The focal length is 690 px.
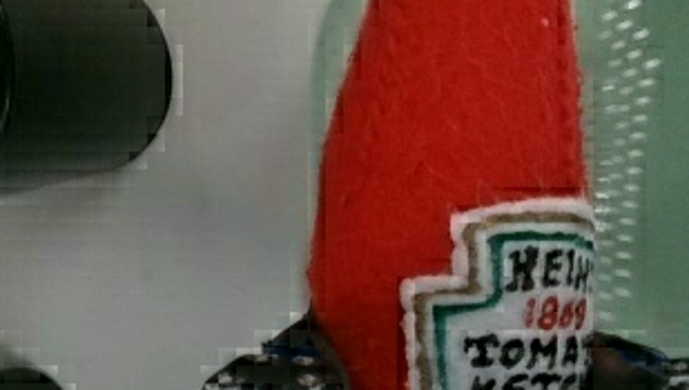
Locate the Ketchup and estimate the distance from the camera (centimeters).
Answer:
[449,179], 13.9 centimeters

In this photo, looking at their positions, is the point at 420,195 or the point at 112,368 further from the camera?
the point at 112,368

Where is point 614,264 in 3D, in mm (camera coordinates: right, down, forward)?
(128, 33, 334)

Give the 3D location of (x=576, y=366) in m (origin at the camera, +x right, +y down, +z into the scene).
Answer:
(0.048, 0.036, 0.145)

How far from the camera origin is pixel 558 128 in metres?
0.142

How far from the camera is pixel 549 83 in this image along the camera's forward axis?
0.466 ft

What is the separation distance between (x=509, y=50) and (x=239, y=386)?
8.4 cm

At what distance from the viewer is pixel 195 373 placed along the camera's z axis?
32.3 cm

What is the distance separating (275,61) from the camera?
1.117 ft

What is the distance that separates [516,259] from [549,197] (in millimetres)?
15

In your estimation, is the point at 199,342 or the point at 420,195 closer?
the point at 420,195

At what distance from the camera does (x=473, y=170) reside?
13.9 cm

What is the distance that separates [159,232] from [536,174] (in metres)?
0.230

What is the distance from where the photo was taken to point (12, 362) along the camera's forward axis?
313 mm

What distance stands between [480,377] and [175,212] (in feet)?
0.734

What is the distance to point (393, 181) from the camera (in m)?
0.141

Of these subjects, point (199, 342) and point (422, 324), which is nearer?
point (422, 324)

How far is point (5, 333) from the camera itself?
1.030ft
